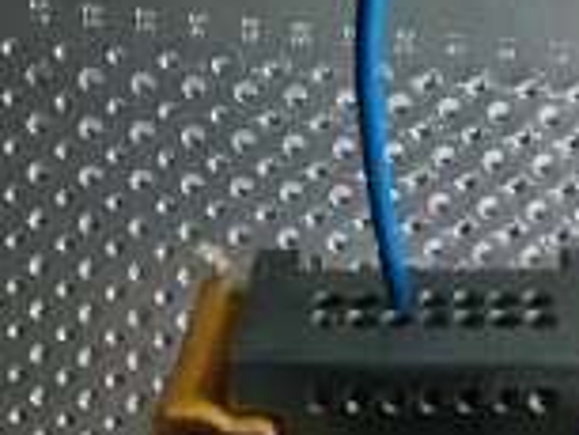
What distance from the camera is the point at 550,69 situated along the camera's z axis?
43.3 centimetres

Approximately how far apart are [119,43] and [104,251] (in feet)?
0.286

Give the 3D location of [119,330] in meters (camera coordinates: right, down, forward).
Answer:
(-0.070, 0.047, 0.490)

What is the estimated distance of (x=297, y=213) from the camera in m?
0.463

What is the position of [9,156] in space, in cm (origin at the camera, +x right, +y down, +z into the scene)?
(-11.0, -2.4, 46.6)

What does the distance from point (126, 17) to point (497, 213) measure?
165mm

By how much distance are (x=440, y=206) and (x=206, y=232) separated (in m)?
0.096

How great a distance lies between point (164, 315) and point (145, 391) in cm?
3.7

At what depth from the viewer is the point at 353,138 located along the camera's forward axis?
0.450m

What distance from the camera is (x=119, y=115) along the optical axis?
456 mm

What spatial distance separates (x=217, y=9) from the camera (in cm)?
43.7

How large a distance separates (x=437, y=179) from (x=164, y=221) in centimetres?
11.2

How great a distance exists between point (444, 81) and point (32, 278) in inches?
7.39

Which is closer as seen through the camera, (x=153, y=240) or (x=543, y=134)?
(x=543, y=134)

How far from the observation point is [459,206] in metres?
0.455

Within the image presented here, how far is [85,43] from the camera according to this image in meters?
0.447

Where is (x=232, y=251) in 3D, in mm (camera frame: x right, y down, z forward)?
(-23, 14, 472)

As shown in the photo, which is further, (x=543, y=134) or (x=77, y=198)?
(x=77, y=198)

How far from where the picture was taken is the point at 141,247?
18.70 inches

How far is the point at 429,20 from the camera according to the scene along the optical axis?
43.1 cm
